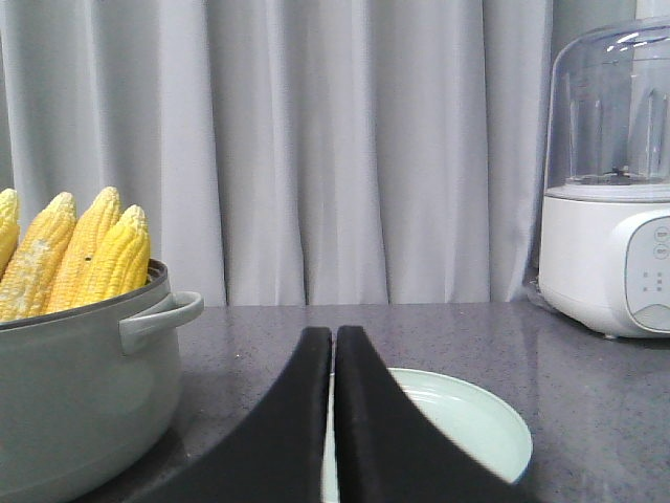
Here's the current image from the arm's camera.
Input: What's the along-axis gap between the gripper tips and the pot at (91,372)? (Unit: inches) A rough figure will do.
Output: approx. 7 in
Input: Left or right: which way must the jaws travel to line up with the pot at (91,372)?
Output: left
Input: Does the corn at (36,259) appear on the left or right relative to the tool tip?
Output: left
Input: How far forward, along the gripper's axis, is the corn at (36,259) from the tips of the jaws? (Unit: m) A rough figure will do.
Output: approx. 0.32 m
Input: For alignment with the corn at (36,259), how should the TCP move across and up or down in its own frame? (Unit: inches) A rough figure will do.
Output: left by 10 in, down by 4 in
